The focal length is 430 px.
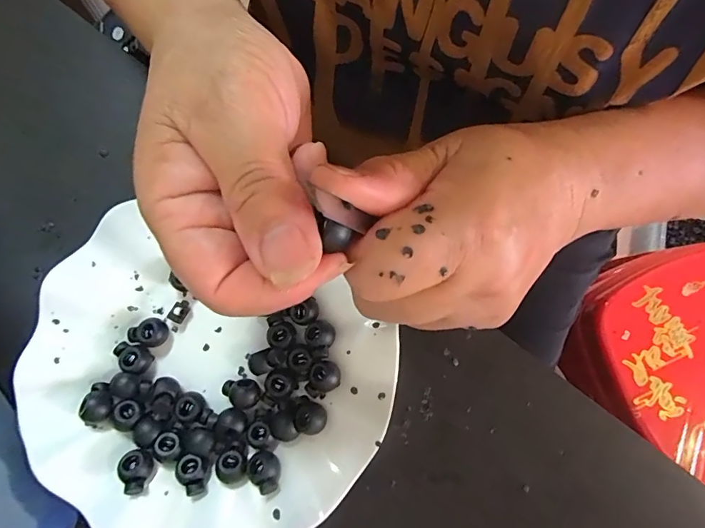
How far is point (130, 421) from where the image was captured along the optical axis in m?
0.219

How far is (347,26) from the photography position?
0.223 metres

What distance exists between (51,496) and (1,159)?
20.2cm

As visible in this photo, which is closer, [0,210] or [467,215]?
[467,215]

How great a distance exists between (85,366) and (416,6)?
244 mm

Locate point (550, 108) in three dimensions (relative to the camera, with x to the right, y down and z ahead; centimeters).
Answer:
(9.4, -7.4, 20.3)

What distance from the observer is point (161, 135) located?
137 mm

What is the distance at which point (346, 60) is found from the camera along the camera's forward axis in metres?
0.238

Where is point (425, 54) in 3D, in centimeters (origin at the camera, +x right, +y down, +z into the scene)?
(3.6, -10.2, 20.9)

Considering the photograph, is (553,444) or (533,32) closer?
(533,32)

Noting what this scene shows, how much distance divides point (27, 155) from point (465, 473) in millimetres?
322

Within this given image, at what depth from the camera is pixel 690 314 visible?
0.513 meters

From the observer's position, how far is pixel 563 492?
0.226 metres

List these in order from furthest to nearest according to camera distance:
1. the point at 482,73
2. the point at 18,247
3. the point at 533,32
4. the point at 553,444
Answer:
the point at 18,247 > the point at 553,444 > the point at 482,73 > the point at 533,32

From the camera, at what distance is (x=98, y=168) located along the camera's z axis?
10.61 inches

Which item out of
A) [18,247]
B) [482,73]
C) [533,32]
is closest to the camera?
[533,32]

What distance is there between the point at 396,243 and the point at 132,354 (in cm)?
17.2

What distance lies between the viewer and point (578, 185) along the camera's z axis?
172 millimetres

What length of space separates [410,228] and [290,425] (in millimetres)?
136

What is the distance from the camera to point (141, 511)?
0.210 meters

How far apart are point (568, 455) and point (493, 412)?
0.044 meters

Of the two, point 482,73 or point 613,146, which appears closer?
point 613,146

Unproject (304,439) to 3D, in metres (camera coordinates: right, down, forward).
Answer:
(-0.024, 0.090, 0.221)
